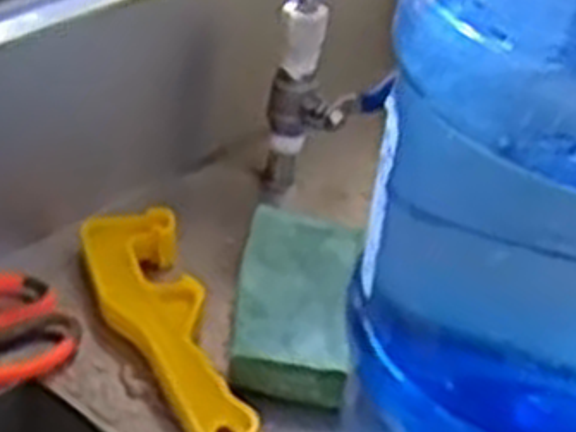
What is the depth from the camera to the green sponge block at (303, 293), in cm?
79.6
